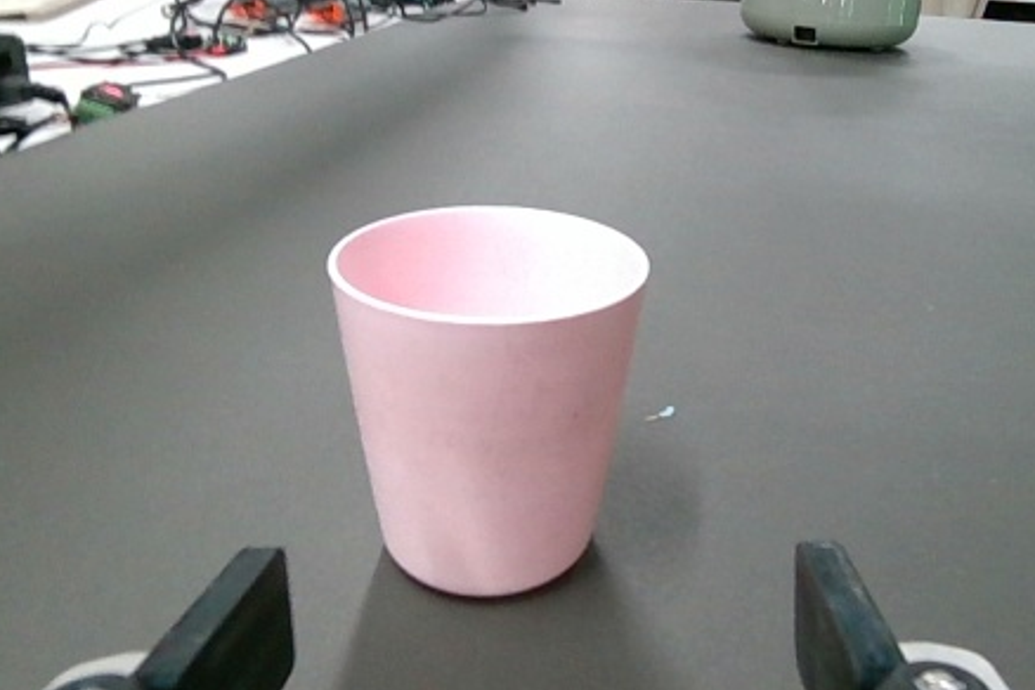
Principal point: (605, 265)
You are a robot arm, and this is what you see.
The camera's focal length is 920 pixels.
**Determine the vector, in mm, from the camera's origin to the pink cup, with components along x right, y down, z forward.**
[-21, 35, 201]

